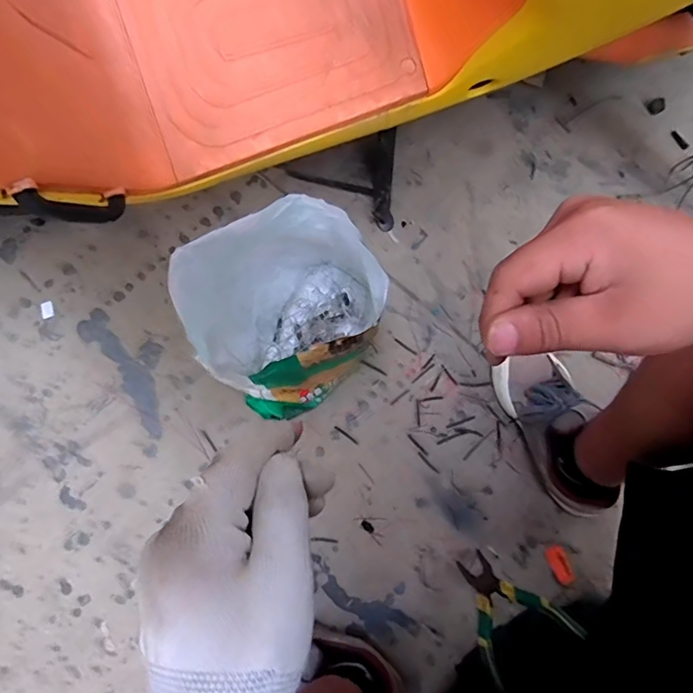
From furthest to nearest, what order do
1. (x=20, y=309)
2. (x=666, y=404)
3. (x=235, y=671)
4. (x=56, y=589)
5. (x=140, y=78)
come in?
(x=20, y=309)
(x=56, y=589)
(x=140, y=78)
(x=666, y=404)
(x=235, y=671)

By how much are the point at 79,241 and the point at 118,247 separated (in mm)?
64

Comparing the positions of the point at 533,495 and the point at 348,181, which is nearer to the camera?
the point at 533,495

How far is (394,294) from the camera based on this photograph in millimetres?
813

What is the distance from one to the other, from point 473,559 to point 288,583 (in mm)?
593

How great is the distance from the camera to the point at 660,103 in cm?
88.9

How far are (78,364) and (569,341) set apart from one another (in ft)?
2.50

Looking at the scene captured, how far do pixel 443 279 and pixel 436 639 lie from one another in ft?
1.74

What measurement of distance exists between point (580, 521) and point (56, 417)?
793 mm

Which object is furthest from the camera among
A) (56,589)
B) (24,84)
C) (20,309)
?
(20,309)

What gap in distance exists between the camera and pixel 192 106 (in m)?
0.61

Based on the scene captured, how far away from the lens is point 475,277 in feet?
2.71

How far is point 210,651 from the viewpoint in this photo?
190mm

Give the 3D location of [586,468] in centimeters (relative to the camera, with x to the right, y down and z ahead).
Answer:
(30.1, 15.3, 63.5)

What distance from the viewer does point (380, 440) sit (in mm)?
761

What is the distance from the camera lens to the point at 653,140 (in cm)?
88.1

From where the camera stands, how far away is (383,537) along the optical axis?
731 millimetres

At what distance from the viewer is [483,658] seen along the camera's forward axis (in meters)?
0.60

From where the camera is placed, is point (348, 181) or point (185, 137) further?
point (348, 181)

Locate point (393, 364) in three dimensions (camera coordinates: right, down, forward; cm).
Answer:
(7.4, 2.8, 79.2)

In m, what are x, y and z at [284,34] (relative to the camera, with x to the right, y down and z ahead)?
(-0.074, -0.372, 0.602)

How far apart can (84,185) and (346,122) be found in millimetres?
314

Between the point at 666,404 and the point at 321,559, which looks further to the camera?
the point at 321,559
